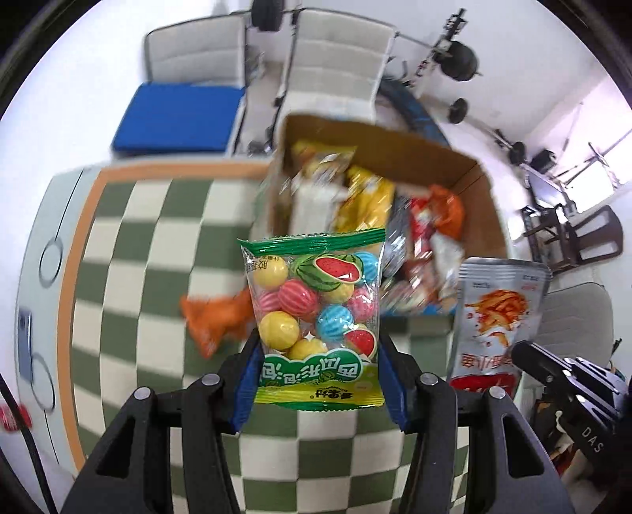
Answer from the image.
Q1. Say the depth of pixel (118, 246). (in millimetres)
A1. About 292 millimetres from the camera.

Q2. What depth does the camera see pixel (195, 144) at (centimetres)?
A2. It's 62.1 centimetres away.

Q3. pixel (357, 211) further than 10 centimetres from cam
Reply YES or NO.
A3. YES

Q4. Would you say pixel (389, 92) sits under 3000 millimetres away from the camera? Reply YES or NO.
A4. YES

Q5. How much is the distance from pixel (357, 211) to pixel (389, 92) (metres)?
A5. My estimate is 1.593 metres.

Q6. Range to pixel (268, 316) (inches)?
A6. That's 4.2 inches.

